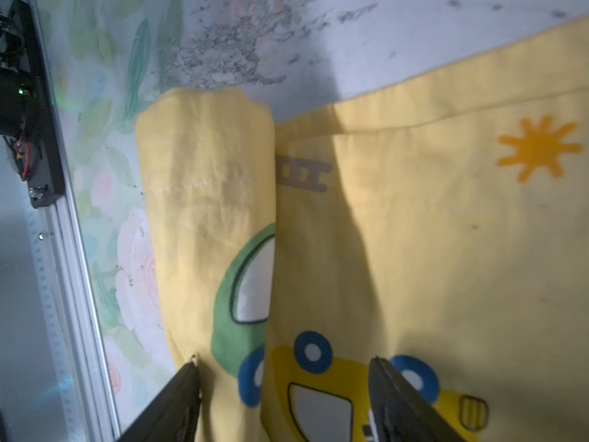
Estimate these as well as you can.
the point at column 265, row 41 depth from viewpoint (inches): 5.2
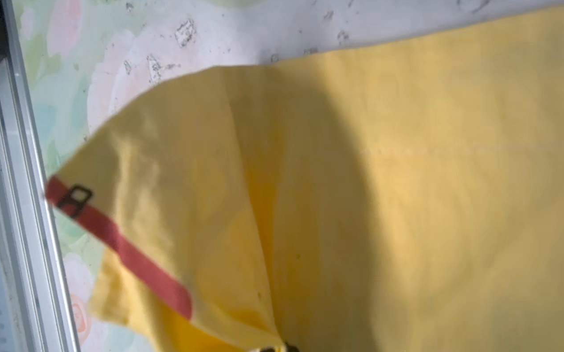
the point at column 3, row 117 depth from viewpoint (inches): 8.9
